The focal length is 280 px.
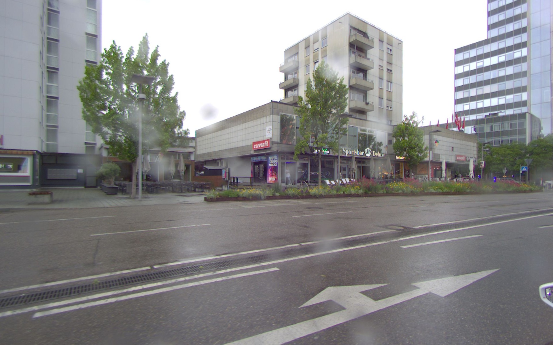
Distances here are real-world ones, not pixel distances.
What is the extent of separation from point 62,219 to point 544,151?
77304mm

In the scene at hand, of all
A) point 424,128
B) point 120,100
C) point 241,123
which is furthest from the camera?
point 424,128

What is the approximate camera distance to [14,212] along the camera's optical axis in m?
9.40

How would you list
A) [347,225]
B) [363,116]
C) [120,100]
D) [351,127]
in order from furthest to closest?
[363,116], [351,127], [120,100], [347,225]

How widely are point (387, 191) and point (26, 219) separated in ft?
62.4

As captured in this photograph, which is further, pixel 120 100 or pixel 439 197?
pixel 439 197

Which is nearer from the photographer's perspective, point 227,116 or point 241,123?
point 241,123

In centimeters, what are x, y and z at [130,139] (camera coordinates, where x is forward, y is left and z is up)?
(1655, 863, 195)

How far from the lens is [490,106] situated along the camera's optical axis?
246 feet

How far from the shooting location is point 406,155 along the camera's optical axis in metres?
34.0

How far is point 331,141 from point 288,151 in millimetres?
4356

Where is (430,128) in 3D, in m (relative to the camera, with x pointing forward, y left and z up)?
(32.41, -17.37, 5.01)

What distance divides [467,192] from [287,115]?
1790 centimetres

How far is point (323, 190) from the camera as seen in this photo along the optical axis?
17893mm

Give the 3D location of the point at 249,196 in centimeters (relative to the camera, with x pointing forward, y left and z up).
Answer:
(1559, 162, -118)

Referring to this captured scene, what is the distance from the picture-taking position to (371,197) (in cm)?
1674

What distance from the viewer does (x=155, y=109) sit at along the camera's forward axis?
17.3 metres

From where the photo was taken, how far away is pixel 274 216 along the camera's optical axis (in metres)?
9.20

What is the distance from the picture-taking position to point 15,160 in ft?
81.2

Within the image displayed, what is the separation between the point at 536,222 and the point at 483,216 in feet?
4.84

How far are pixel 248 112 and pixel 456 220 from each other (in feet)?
78.4

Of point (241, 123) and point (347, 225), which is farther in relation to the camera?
point (241, 123)

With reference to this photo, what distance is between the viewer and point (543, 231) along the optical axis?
303 inches
